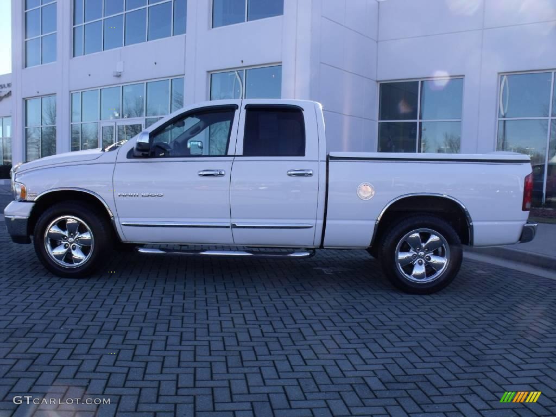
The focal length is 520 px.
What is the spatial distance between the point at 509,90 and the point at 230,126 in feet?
41.2

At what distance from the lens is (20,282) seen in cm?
589

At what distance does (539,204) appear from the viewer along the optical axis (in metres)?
15.6

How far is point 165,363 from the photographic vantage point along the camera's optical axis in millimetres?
3729

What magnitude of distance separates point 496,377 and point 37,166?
5.32 meters

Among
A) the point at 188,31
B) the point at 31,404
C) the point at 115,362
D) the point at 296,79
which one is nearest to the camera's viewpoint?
the point at 31,404

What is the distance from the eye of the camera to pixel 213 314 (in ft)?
16.3

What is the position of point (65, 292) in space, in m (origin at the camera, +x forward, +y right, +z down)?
(5.55, -2.28, 0.90)

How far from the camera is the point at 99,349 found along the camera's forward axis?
3.94 meters

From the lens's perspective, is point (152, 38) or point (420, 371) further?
point (152, 38)

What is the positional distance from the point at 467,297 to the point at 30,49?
26.6 m

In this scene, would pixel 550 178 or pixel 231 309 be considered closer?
pixel 231 309

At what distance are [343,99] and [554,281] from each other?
10359 millimetres

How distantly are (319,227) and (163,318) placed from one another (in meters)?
1.99

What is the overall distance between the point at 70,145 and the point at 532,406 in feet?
77.7

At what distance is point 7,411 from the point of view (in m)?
2.98

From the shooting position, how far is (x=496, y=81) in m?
15.6

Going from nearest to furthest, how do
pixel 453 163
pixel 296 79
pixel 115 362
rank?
pixel 115 362
pixel 453 163
pixel 296 79

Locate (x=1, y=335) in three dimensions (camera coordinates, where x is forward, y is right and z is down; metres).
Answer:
(4.18, -2.23, 1.02)

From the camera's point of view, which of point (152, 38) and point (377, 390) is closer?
point (377, 390)

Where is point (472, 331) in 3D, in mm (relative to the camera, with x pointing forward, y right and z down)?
(4684, 1760, 1112)

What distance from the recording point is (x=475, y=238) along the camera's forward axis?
5.79 metres

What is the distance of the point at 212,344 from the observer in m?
4.15
